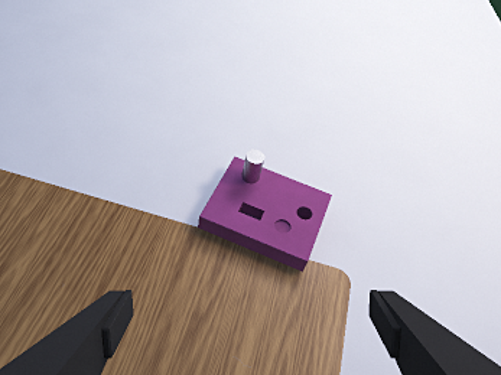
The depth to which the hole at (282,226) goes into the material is 4 mm.
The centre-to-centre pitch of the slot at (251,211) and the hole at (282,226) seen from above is 34 mm.
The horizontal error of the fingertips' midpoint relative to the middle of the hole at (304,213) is 233 mm.
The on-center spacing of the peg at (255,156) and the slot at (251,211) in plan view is 45 mm.
